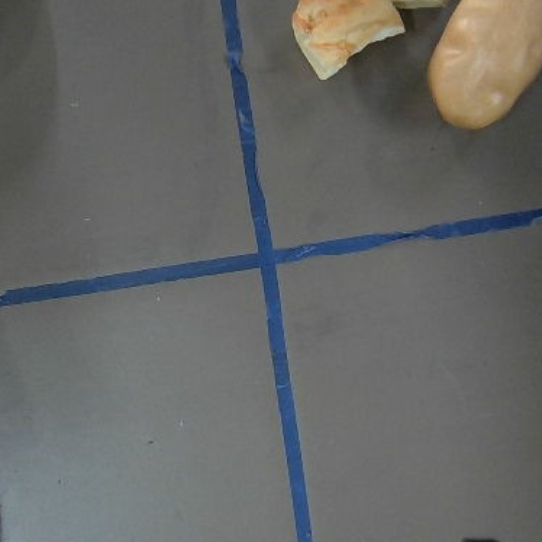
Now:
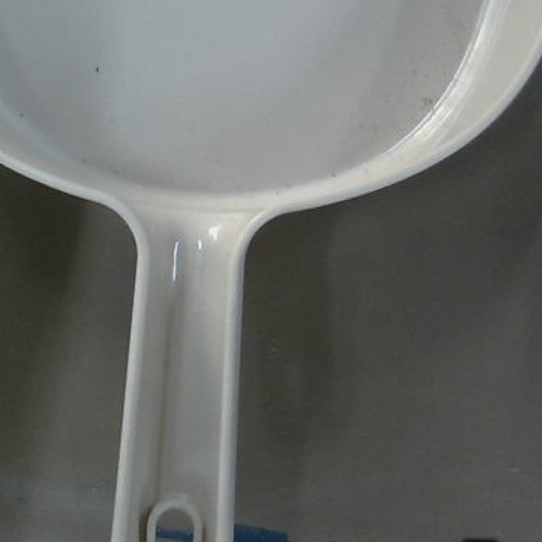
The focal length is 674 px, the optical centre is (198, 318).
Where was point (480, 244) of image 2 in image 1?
[29, 105]
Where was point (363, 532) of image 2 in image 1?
[20, 279]
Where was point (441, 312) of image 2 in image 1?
[21, 148]
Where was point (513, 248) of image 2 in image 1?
[47, 102]
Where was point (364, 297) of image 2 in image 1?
out of view
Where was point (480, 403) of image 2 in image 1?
[58, 190]
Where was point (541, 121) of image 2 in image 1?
[38, 29]
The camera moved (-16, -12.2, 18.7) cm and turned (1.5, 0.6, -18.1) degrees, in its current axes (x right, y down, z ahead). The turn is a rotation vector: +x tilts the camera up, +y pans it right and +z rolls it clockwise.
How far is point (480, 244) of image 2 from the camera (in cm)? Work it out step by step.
In image 1: (29, 105)
Lens distortion: small
With the camera's turn undone = (29, 105) rotated by (-1.5, -0.6, 18.1) degrees = (94, 81)
Parallax in x = 94 − 480 = -386 px
Pixels from centre = 94 − 198 = -104 px
Depth = (focal length × move right − pixels from centre × move ahead) ÷ parallax = (674 × (-16) − (-104) × 18.7) ÷ (-386) = (-10784 − (-1944.8)) ÷ (-386) = -8839.2 ÷ (-386) = 22.9 cm
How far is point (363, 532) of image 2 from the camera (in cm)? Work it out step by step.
In image 1: (20, 279)
Lens distortion: small
With the camera's turn undone = (20, 279) rotated by (-1.5, -0.6, 18.1) degrees = (31, 242)
Parallax in x = 31 − 363 = -332 px
Pixels from centre = 31 − 198 = -167 px
Depth = (focal length × move right − pixels from centre × move ahead) ÷ parallax = (674 × (-16) − (-167) × 18.7) ÷ (-332) = (-10784 − (-3122.9)) ÷ (-332) = -7661.1 ÷ (-332) = 23.1 cm
